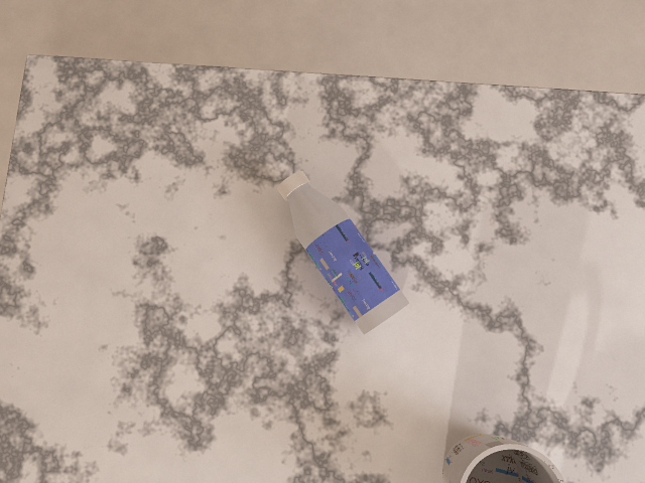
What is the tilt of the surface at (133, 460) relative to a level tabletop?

around 0 degrees

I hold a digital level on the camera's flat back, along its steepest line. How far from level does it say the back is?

around 10 degrees

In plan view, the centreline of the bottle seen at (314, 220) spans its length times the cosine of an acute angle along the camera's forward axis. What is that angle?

around 31 degrees

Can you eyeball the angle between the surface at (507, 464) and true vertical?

around 90 degrees

